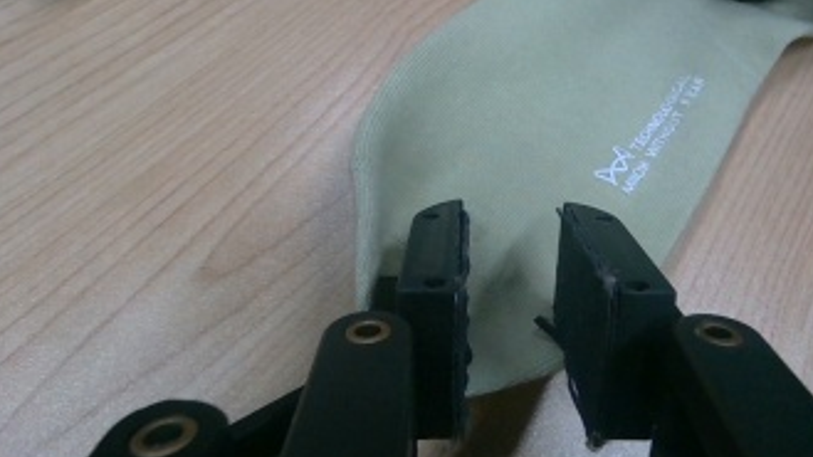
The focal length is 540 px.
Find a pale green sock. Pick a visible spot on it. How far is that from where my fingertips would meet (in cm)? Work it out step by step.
Where the fingertips would meet: at (508, 268), depth ≈ 11.4 cm
Pale green sock: at (569, 100), depth ≈ 13.8 cm
Ahead = object depth - fingertip depth = 13.8 - 11.4 = 2.4 cm
Right of the fingertips ≈ 1.8 cm
Down from the fingertips ≈ -4.2 cm
Straight-line distance = sqrt(ahead^2 + right^2 + down^2) = sqrt(2.4^2 + 1.8^2 + (-4.2)^2) = 5.2 cm
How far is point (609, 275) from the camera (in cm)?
7.4
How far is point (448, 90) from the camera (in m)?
0.132
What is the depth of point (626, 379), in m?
0.074
